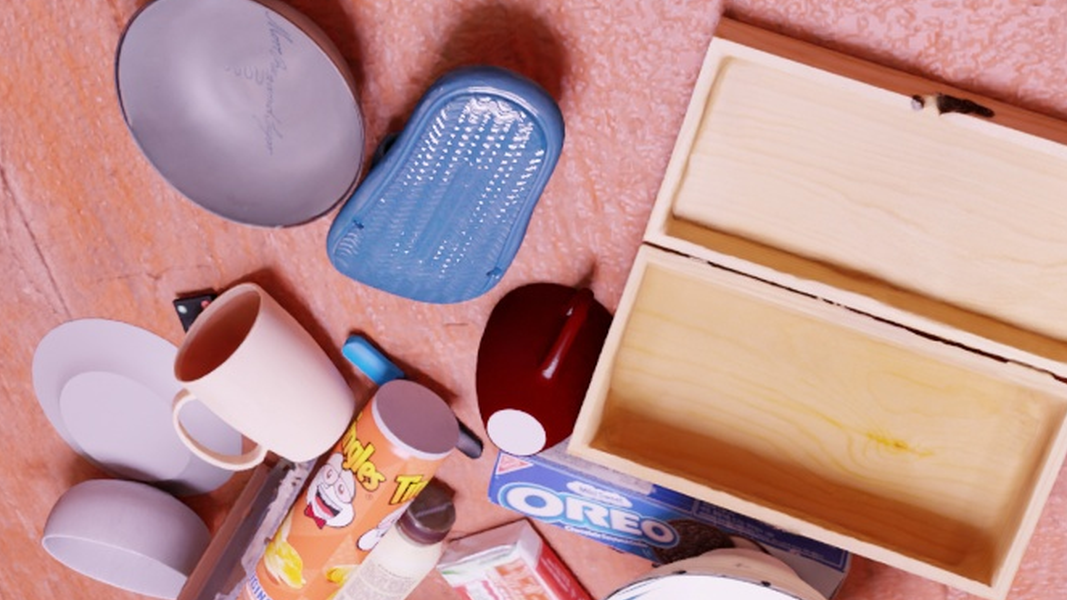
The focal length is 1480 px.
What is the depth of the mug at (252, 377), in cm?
97.7
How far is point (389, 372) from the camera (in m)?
0.978
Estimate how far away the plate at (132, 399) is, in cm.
110.3
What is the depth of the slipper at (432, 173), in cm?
83.2
